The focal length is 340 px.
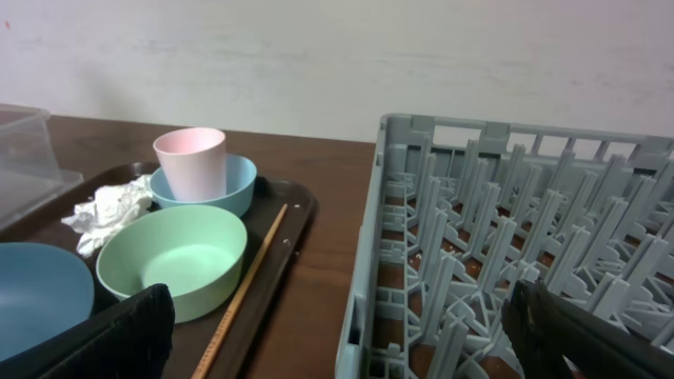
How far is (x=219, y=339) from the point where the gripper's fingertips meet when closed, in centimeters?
20.4

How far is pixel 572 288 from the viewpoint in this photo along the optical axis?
30.1cm

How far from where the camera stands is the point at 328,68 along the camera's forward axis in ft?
1.844

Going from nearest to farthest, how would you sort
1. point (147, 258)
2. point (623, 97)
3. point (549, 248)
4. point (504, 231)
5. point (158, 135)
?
1. point (504, 231)
2. point (147, 258)
3. point (549, 248)
4. point (623, 97)
5. point (158, 135)

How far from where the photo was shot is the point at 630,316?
0.268 m

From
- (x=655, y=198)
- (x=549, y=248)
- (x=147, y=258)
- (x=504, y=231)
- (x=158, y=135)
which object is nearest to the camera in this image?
(x=504, y=231)

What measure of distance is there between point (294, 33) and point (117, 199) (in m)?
0.361

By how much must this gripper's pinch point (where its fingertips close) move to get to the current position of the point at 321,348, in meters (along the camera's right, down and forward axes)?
(-0.009, 0.090, 0.169)

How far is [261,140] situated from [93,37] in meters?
0.356

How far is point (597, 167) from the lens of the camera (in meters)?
0.412

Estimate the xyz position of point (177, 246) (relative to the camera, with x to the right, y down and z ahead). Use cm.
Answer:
(-15.6, 5.9, 33.9)

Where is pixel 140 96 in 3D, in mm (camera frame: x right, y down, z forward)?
(-369, -175, 648)

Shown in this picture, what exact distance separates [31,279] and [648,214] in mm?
626

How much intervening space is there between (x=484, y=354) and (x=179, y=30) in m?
0.629

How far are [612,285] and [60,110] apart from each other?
91.0 cm

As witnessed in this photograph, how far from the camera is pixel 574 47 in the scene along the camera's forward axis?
1.596 ft

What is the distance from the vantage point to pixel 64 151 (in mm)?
552

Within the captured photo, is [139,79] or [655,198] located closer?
[655,198]

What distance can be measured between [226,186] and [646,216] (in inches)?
19.36

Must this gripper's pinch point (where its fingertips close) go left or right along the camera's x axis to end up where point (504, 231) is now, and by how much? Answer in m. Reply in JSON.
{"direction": "right", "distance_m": 0.133}

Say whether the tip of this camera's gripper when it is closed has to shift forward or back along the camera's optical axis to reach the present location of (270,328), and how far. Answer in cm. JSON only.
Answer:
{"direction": "forward", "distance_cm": 18.3}

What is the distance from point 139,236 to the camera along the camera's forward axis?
12.39 inches

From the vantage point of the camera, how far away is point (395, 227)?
1.263 feet

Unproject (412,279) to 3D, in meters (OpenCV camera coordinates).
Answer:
(0.072, 0.084, 0.313)

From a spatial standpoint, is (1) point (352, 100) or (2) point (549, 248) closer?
(2) point (549, 248)

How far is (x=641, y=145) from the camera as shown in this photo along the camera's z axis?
1.313ft
